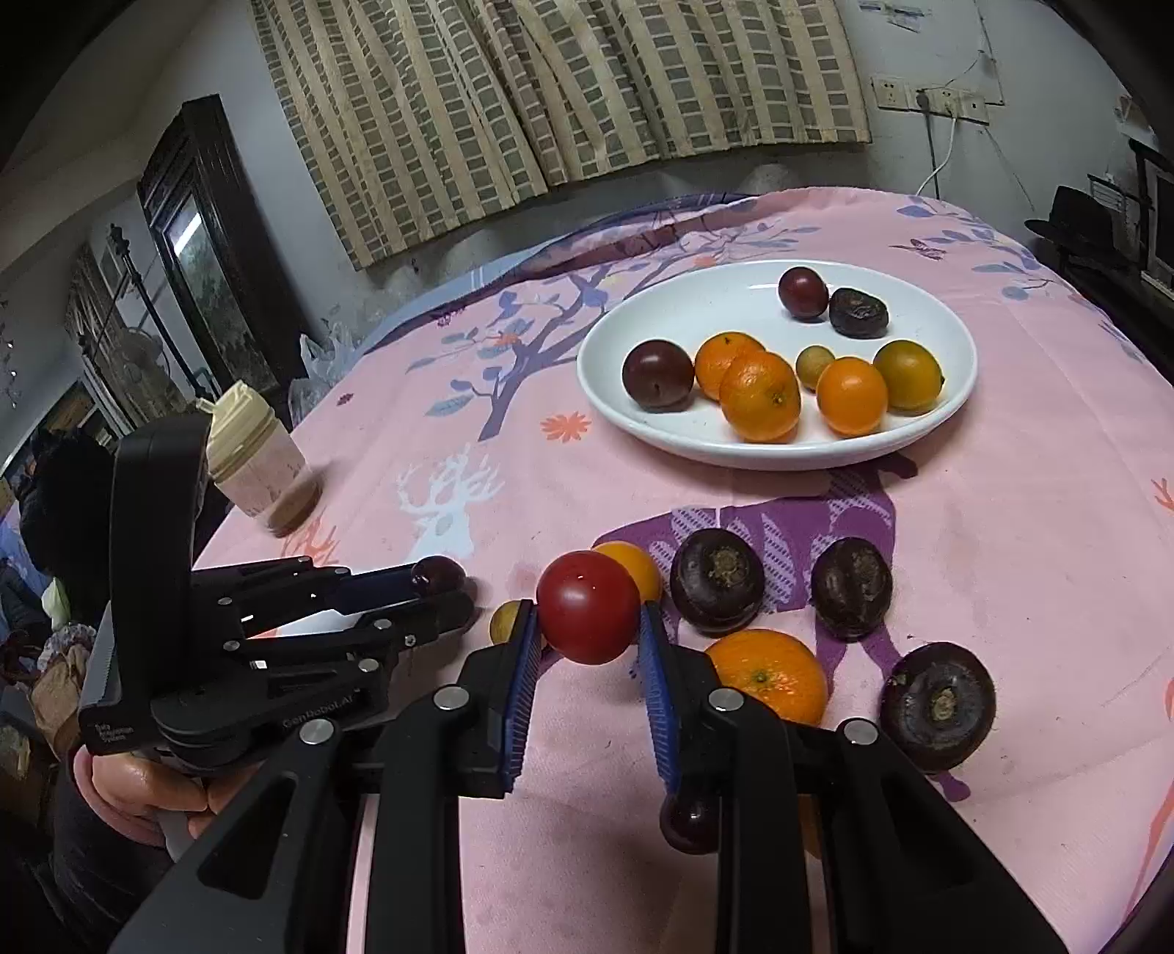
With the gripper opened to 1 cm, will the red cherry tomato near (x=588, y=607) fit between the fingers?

nope

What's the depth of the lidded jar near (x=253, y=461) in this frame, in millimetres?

About 284 mm from the camera.

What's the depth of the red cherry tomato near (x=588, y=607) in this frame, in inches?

Its depth is about 4.8 in.

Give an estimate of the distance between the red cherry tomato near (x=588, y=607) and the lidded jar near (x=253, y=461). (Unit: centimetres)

31.5 cm or so.

